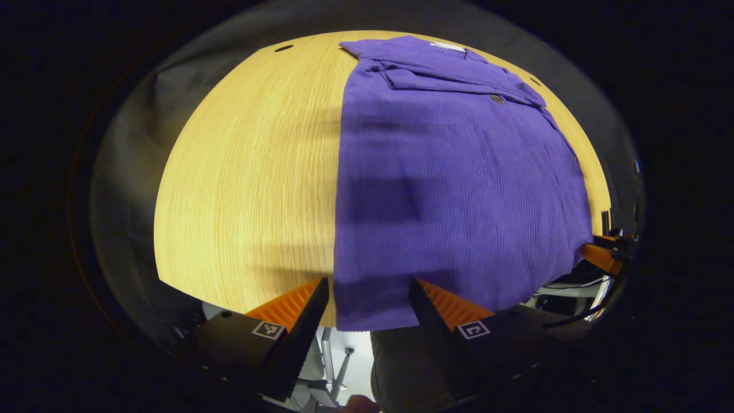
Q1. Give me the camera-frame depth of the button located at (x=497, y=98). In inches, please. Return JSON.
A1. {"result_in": 6.9}

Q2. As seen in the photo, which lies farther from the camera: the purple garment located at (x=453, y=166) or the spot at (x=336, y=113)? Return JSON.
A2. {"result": "spot at (x=336, y=113)"}

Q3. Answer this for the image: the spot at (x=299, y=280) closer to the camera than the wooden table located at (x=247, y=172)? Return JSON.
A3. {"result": true}

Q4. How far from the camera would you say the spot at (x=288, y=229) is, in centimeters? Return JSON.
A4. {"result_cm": 15.1}

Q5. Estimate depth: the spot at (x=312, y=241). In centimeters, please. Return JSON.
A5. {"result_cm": 14.9}

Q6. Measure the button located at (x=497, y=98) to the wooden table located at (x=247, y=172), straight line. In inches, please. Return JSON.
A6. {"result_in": 14.3}

